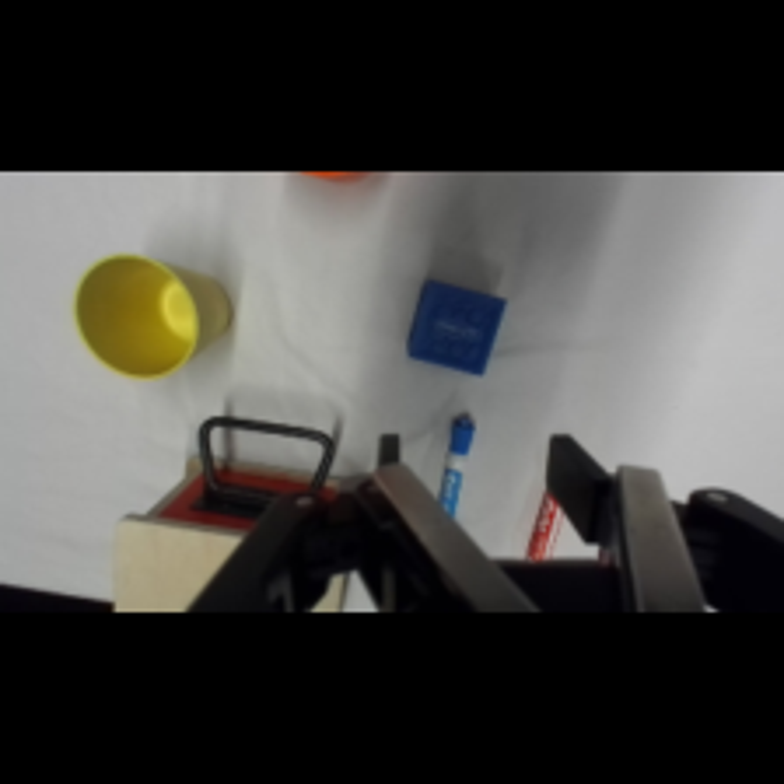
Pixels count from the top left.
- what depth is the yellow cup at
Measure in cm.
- 32.1 centimetres
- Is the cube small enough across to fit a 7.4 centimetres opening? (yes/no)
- Yes
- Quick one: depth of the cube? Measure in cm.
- 28.3 centimetres
